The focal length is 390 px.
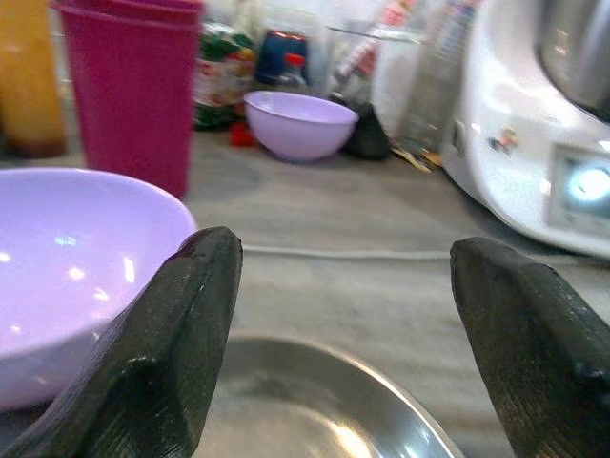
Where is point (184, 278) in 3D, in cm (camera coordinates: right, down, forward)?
(-2.2, 1.0, 7.1)

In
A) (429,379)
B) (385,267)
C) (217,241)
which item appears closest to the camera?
(217,241)

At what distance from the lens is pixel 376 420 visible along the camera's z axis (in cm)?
17.1

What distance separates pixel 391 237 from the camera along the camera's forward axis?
365mm

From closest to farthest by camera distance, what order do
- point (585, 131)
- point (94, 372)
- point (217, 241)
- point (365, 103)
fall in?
point (94, 372)
point (217, 241)
point (585, 131)
point (365, 103)

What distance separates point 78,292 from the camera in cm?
21.1

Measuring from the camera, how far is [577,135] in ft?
1.291

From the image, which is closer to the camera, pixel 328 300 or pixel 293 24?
pixel 328 300

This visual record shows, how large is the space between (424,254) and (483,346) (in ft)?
0.900

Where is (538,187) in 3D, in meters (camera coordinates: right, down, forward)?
(0.227, -0.037, 0.380)

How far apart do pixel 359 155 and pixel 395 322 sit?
327mm

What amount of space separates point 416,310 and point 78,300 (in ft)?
0.692

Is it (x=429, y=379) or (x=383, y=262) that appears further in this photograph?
(x=383, y=262)

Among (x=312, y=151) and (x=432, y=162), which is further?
(x=432, y=162)

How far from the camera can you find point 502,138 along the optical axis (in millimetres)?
394

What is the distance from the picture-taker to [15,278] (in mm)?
204

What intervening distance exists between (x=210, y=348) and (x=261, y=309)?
17.8 centimetres

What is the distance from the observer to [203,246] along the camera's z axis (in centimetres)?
8.4

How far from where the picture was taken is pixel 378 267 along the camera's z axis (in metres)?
0.317

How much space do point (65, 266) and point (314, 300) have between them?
5.93 inches

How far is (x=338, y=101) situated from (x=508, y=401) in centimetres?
54.2

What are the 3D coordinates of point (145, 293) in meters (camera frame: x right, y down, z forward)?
(-0.028, 0.012, 0.069)

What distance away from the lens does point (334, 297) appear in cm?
27.4
